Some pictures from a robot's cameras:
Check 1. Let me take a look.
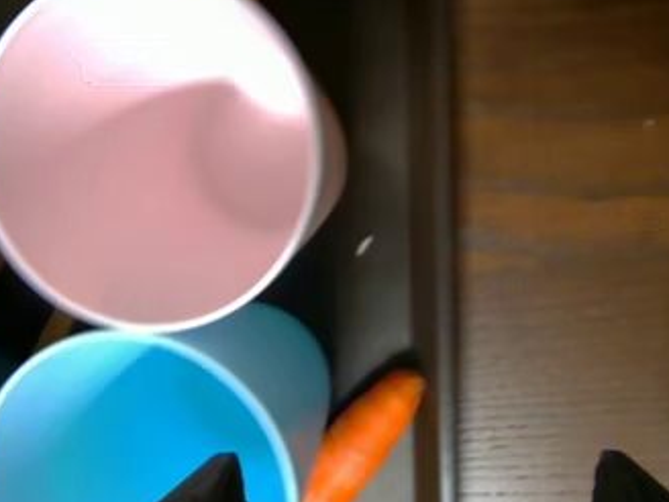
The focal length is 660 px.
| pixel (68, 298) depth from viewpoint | 0.154 meters |
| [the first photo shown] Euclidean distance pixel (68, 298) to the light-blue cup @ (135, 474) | 0.071 meters |
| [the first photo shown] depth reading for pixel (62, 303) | 0.154 meters |
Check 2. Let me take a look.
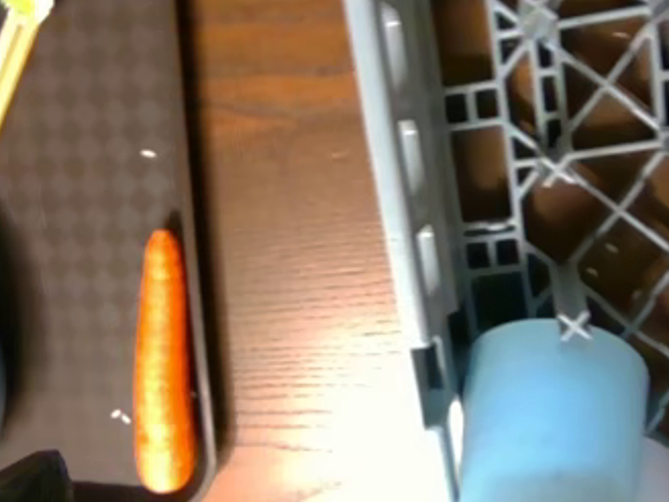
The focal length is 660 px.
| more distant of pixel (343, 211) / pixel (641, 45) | pixel (343, 211) |
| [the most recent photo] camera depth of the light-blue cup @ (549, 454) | 0.219 meters |
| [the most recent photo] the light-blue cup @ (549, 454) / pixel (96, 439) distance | 0.276 meters |
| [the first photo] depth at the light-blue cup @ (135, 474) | 0.200 meters |
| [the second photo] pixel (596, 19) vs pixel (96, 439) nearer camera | pixel (596, 19) |
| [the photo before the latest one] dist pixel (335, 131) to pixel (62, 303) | 0.091 meters |
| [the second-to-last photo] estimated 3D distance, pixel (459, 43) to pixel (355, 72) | 0.035 meters |
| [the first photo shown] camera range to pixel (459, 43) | 0.212 meters |
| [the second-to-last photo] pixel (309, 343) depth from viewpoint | 0.220 meters |
